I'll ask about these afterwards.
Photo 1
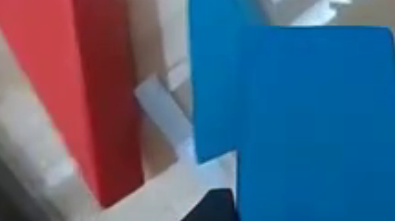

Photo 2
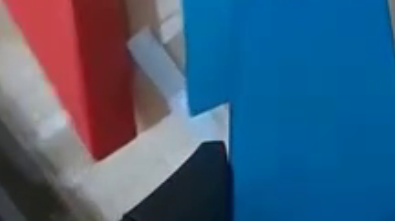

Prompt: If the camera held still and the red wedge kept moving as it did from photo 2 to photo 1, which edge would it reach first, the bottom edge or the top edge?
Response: The bottom edge.

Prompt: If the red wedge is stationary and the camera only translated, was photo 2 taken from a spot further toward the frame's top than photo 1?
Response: No.

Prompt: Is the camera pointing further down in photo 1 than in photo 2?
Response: No.

